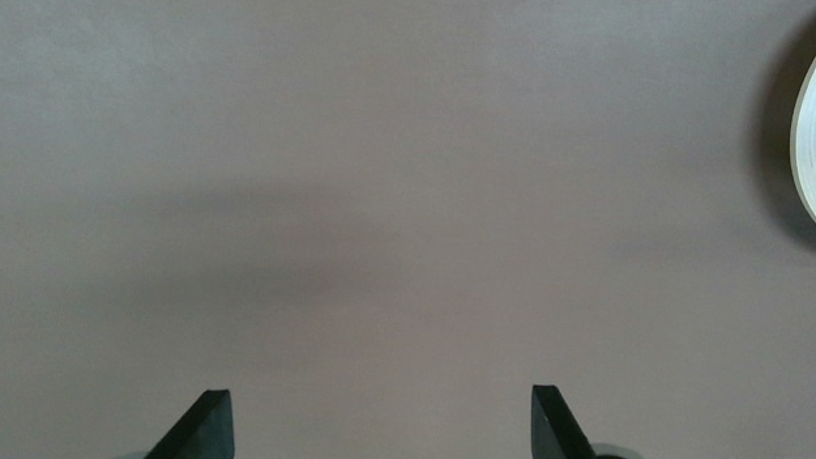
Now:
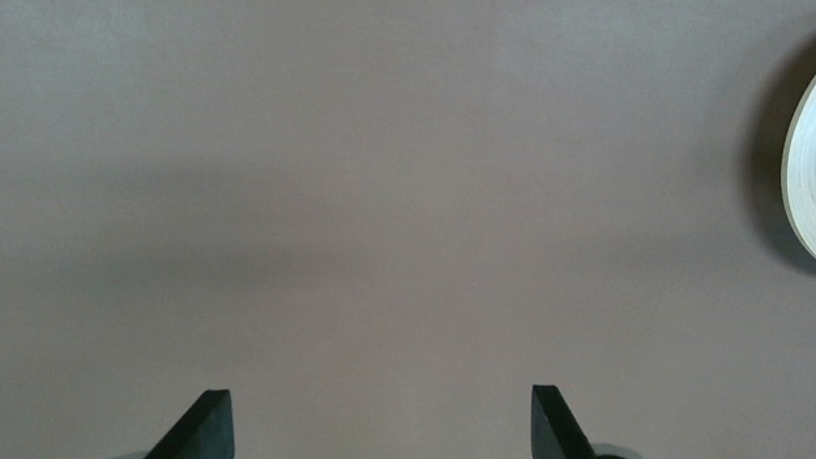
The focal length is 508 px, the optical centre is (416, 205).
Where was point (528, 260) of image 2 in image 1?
[534, 257]
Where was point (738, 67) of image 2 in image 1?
[738, 49]
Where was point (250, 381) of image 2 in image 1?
[269, 386]
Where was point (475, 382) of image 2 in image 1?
[490, 381]
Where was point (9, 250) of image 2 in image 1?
[42, 269]
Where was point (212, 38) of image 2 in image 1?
[214, 58]
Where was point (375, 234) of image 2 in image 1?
[381, 238]
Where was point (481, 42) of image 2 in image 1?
[472, 43]
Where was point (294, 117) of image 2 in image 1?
[296, 128]
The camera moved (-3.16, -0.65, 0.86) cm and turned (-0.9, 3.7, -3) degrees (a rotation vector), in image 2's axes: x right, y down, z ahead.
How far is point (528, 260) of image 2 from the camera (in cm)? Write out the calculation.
Match in image 1: (534, 257)
Lens distortion: small
With the camera's turn undone = (534, 257) rotated by (0.9, -3.7, 3) degrees = (497, 254)
Disparity in x = 497 - 528 = -31 px
Pixels from centre = 497 - 416 = 81 px
Depth = (focal length * move right - pixels from centre * move ahead) / disparity = (508 * (-3.16) - 81 * 0.86) / (-31) = (-1605.28 - 69.66) / (-31) = -1674.94 / (-31) = 54.0 cm
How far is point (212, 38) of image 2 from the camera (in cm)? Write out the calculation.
Match in image 1: (214, 58)
Lens distortion: small
With the camera's turn undone = (214, 58) rotated by (0.9, -3.7, 3) degrees = (182, 33)
Disparity in x = 182 - 212 = -30 px
Pixels from centre = 182 - 416 = -234 px
Depth = (focal length * move right - pixels from centre * move ahead) / disparity = (508 * (-3.16) - (-234) * 0.86) / (-30) = (-1605.28 - (-201.24)) / (-30) = -1404.04 / (-30) = 46.8 cm
